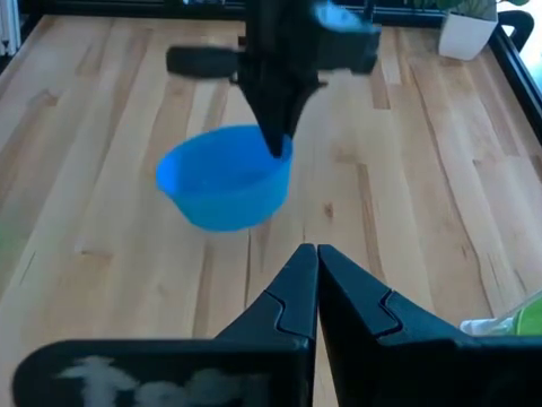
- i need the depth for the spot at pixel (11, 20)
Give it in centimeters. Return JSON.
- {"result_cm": 54.4}
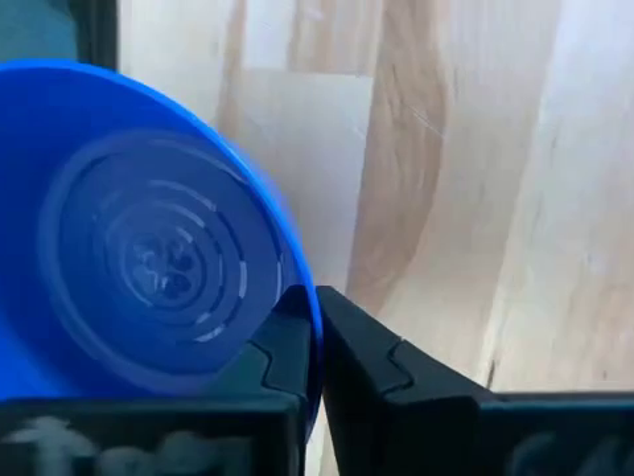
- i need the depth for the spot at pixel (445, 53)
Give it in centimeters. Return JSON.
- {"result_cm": 11.9}
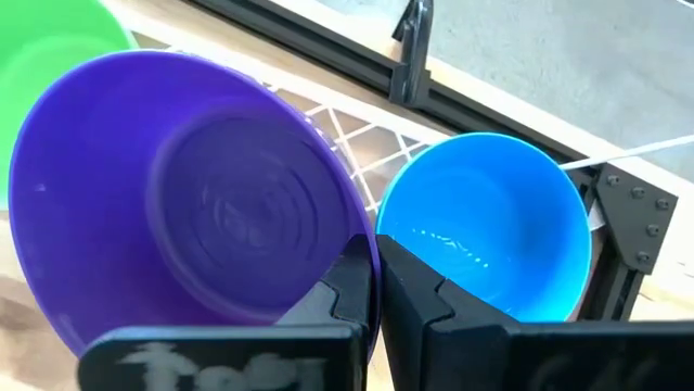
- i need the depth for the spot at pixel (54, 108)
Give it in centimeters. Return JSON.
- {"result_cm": 10.3}
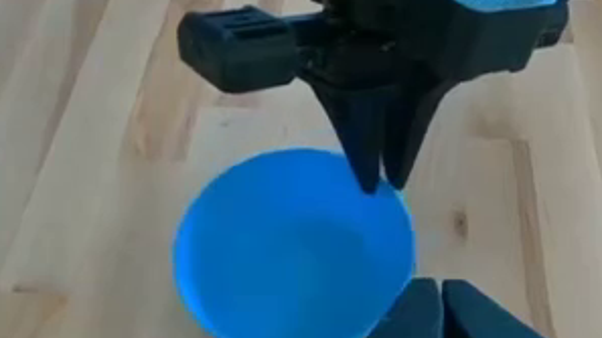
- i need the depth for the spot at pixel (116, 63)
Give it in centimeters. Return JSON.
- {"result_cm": 48.3}
